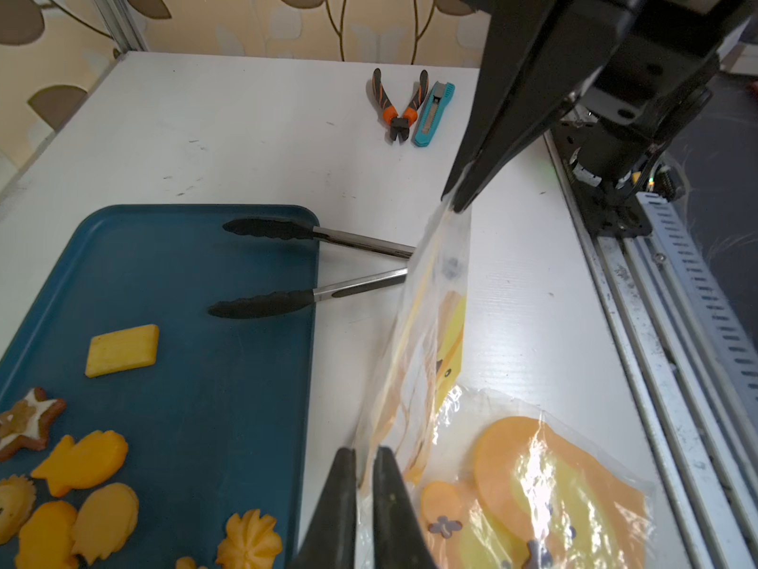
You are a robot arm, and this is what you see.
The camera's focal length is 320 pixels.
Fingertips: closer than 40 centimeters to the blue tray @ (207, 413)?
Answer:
yes
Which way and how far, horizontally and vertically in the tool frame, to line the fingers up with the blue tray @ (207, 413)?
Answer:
left: 13.0 centimeters, down: 12.0 centimeters
